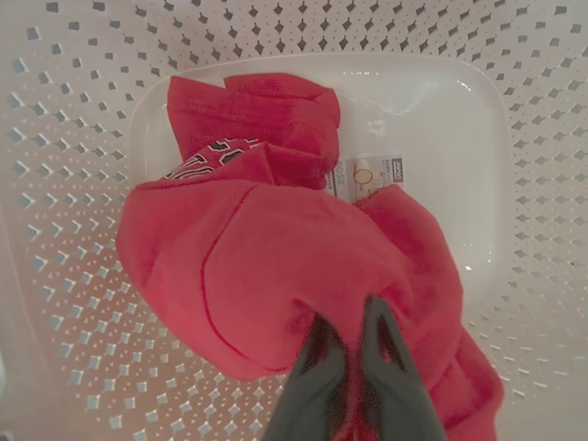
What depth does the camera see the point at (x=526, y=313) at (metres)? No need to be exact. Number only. 0.20
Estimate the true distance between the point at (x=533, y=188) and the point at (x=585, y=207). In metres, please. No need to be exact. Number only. 0.03
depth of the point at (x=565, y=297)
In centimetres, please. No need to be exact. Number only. 19
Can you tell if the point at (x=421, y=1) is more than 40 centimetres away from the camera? no
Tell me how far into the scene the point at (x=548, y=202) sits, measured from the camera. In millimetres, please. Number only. 198
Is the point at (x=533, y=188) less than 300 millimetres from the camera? yes
